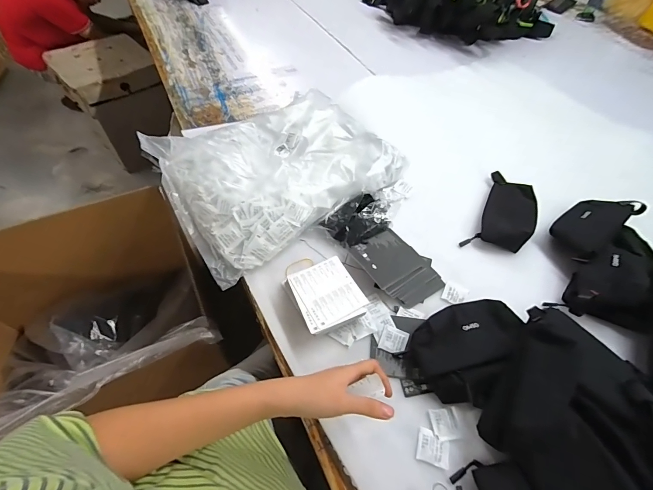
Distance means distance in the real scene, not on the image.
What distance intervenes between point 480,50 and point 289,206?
3.484ft

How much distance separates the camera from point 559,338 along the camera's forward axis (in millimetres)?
415

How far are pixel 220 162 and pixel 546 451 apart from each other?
66.5cm

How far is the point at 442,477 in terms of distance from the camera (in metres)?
0.42

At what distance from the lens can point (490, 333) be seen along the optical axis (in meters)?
0.49

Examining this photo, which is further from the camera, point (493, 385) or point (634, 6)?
point (634, 6)

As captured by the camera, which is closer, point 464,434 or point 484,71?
point 464,434

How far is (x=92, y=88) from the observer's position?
4.809ft

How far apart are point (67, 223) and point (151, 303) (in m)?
0.32

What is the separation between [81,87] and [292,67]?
104.2 cm

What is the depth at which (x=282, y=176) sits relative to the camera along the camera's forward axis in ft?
2.01

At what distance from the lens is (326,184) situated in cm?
62.3

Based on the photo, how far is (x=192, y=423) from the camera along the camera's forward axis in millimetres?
321

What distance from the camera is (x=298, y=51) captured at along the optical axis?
1.11m

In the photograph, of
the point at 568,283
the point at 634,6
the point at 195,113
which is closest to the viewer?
the point at 568,283

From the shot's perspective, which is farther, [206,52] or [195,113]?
[206,52]

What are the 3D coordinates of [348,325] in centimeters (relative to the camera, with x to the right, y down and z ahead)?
(3.5, 12.9, 52.7)

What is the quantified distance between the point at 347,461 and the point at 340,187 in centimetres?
44.4

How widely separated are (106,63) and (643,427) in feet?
7.05

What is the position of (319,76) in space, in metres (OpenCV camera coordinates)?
(-0.021, -0.521, 1.013)

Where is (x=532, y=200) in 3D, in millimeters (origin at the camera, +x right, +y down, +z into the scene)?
(427, -92, 681)

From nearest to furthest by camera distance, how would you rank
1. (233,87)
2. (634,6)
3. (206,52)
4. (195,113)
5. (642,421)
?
(642,421) < (195,113) < (233,87) < (206,52) < (634,6)

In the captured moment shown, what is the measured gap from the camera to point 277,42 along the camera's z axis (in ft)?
3.77
